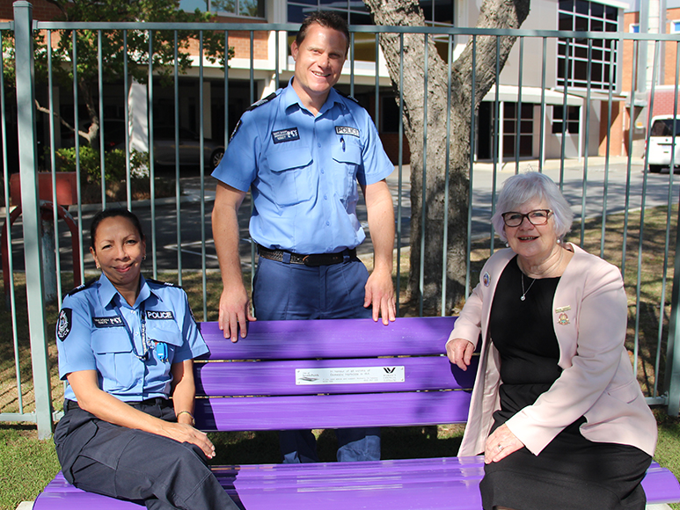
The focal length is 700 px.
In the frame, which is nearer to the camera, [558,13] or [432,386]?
[432,386]

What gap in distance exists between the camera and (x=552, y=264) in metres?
2.64

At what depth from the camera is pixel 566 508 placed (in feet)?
7.63

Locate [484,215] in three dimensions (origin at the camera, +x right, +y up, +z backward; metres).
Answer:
(2.78, 0.75, -13.48)

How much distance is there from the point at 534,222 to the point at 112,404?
5.49 ft

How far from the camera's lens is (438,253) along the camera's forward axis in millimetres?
5970

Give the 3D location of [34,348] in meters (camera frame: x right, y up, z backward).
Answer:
(-1.60, -0.49, -3.64)

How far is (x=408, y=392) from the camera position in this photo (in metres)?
3.05

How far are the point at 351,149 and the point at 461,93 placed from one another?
3.42 metres

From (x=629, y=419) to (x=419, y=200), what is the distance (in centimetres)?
367

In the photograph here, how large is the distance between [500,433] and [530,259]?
2.16 feet

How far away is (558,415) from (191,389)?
54.8 inches

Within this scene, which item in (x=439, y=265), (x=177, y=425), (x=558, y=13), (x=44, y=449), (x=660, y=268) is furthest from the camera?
(x=558, y=13)

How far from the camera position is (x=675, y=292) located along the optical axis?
13.3 ft

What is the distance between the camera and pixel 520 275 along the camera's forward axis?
2.73m

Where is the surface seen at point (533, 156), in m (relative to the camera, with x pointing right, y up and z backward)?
(9.53, 4.88, -34.48)

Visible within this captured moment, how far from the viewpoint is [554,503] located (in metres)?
2.33

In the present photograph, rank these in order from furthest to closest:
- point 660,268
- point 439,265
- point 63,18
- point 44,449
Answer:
point 63,18
point 660,268
point 439,265
point 44,449

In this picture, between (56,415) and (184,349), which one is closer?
(184,349)

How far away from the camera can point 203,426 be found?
2.98m

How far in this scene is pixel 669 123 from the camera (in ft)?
75.1

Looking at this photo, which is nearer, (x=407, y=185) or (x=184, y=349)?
(x=184, y=349)

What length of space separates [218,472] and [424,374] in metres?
0.98
